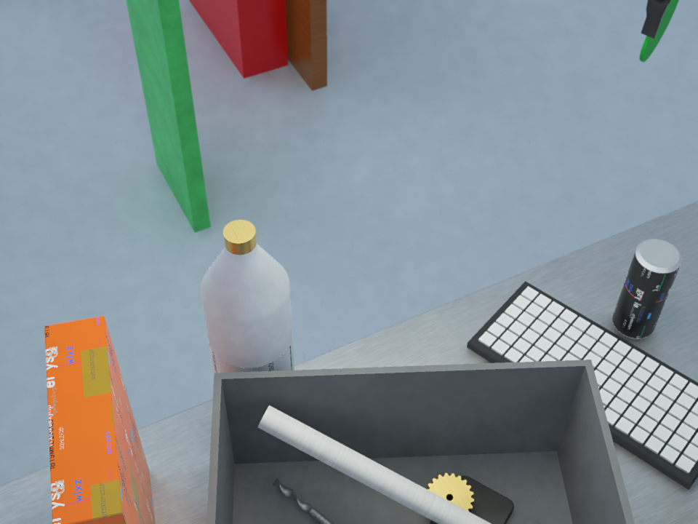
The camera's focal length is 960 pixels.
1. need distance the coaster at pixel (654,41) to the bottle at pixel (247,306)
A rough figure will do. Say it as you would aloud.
Five hundred sixty-six millimetres
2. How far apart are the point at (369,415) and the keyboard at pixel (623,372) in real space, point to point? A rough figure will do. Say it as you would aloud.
Three hundred thirty-five millimetres
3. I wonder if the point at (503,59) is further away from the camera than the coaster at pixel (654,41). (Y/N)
Y
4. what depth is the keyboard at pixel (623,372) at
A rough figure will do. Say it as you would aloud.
One thousand one hundred fifty millimetres
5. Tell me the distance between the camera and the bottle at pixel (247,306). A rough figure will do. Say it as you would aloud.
Nine hundred eighteen millimetres
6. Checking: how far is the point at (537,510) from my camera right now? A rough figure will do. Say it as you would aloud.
One thousand forty-six millimetres
